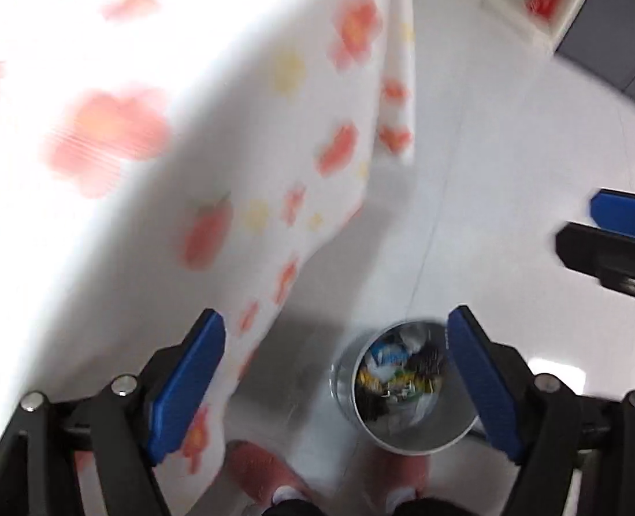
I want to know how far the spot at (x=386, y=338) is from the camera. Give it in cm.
74.2 centimetres
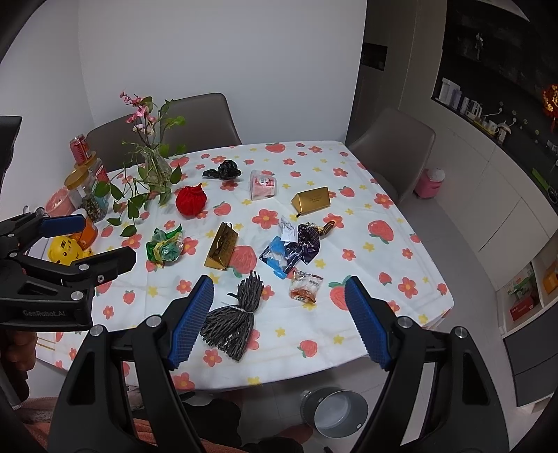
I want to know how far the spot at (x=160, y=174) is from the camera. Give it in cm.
58.0 centimetres
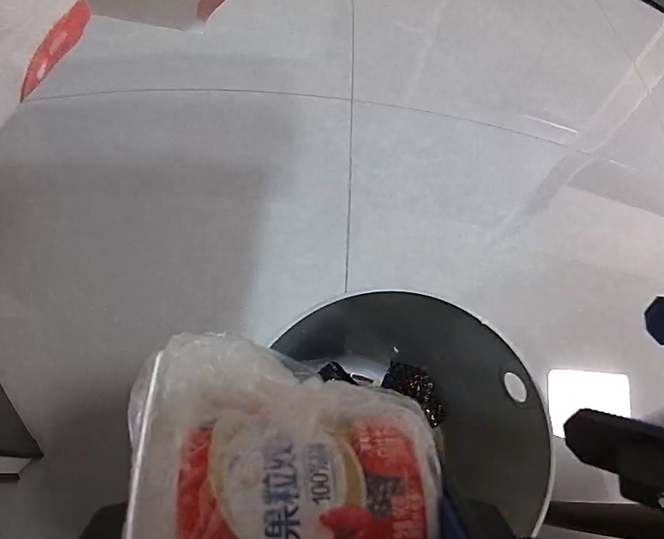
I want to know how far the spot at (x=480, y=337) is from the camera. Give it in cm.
31.1 centimetres
